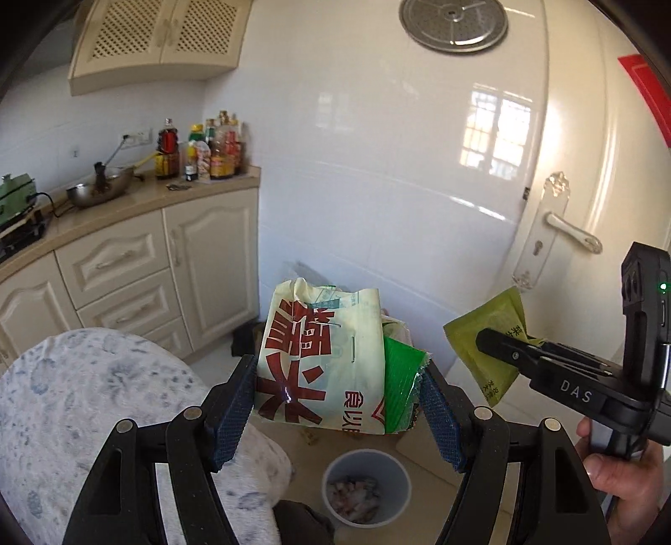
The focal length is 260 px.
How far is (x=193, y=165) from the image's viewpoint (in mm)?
845

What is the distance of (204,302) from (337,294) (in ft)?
3.339

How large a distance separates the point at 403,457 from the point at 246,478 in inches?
34.90

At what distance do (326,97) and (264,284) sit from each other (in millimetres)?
840

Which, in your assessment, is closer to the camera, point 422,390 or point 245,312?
point 422,390

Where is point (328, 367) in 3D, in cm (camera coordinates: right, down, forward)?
(-0.3, 3.3, 11.5)

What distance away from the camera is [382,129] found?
614 mm

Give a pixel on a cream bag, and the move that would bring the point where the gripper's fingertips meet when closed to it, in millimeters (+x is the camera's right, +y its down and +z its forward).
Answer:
[319, 356], offset (-7, -6, -13)

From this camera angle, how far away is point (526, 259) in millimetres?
416

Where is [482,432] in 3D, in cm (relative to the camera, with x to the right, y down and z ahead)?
(4.5, 4.3, 6.4)

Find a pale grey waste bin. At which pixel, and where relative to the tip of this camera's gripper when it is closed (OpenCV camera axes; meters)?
(367, 486), offset (0.106, 0.607, 0.569)

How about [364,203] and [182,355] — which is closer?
[364,203]

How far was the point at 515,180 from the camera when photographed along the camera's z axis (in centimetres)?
46.5

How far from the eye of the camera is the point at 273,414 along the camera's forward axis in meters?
0.104

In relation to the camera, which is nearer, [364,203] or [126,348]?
[126,348]

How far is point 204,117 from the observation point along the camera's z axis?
104.2 centimetres

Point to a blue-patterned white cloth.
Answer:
(84,419)

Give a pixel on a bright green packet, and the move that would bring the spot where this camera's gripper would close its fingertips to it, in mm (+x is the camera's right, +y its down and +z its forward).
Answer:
(403, 386), offset (30, 6, -22)

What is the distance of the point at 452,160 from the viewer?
54.4 centimetres

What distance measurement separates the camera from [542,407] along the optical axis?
0.469 meters

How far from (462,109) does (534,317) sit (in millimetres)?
506
